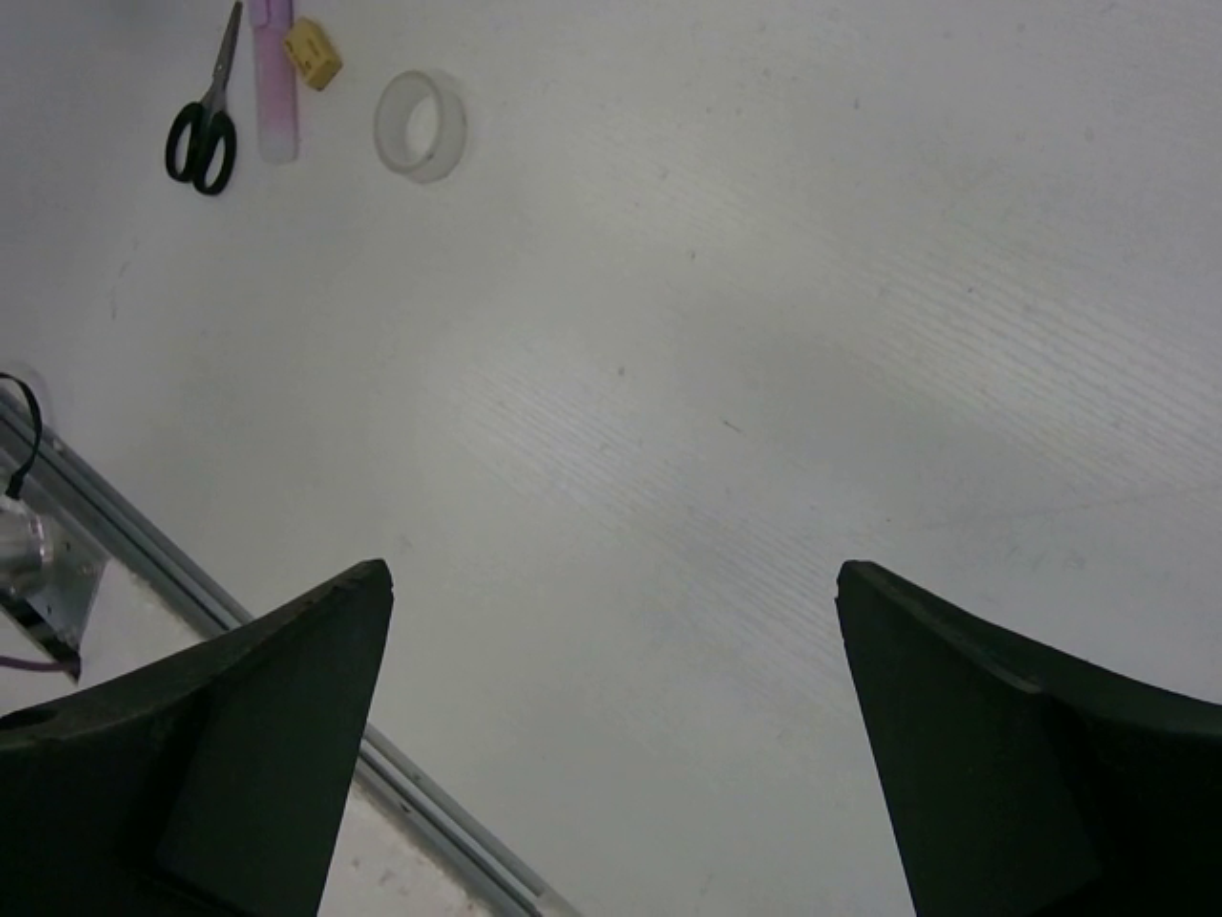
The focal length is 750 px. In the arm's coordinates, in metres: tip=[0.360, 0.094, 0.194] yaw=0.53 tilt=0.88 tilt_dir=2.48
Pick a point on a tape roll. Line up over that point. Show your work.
Tape roll: at (413, 86)
Where the gripper would land: (805, 492)
Error right in the picture: about -0.205 m
Error up in the picture: about 0.215 m
Picture right, in the arm's axes = (cos(yaw), sin(yaw)) = (cos(0.53), sin(0.53)) = (0.863, 0.506)
Picture up, in the arm's axes = (-sin(yaw), cos(yaw)) = (-0.506, 0.863)
Move = error right * picture right + error up * picture up = -0.205 * (0.863, 0.506) + 0.215 * (-0.506, 0.863) = (-0.286, 0.082) m
New position = tip + move = (0.360, 0.094) + (-0.286, 0.082) = (0.074, 0.176) m
Distance to move = sqrt((-0.286)^2 + 0.082^2) = 0.298 m
Lined up before the move (within 0.02 m)? 0.298 >= 0.02, so no
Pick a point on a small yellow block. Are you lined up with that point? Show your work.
Small yellow block: at (308, 46)
Where the gripper would land: (805, 492)
Error right in the picture: about -0.276 m
Error up in the picture: about 0.250 m
Picture right, in the arm's axes = (cos(yaw), sin(yaw)) = (cos(0.53), sin(0.53)) = (0.863, 0.506)
Picture up, in the arm's axes = (-sin(yaw), cos(yaw)) = (-0.506, 0.863)
Move = error right * picture right + error up * picture up = -0.276 * (0.863, 0.506) + 0.250 * (-0.506, 0.863) = (-0.365, 0.076) m
New position = tip + move = (0.360, 0.094) + (-0.365, 0.076) = (-0.005, 0.170) m
Distance to move = sqrt((-0.365)^2 + 0.076^2) = 0.373 m
Lined up (within 0.02 m)? 0.373 >= 0.02, so no
